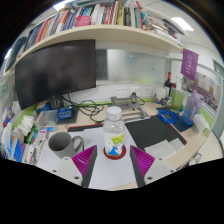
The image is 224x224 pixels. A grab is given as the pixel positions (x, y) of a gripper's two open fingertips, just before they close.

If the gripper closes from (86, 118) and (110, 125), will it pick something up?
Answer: No

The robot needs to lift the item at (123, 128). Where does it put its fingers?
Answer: [[99, 124], [128, 119]]

